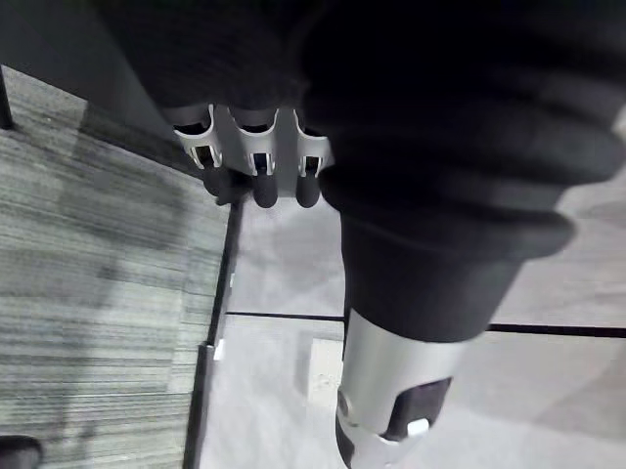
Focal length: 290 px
How far away from the viewer does the spot at pixel [187, 320] sit? Tell me briefly.
Looks like 650 millimeters.

Estimate the camera's range to the spot at pixel [274, 277]. Answer in a sentence.
The depth is 569 millimeters.

distance camera the spot at pixel [43, 93]
Answer in a sentence.
Its depth is about 515 millimeters.

What's the camera's distance to the spot at pixel [180, 443]? Answer in a sentence.
I'd say 612 millimeters.

please estimate depth for the spot at pixel [287, 273]
Tell me briefly.
About 537 millimeters.

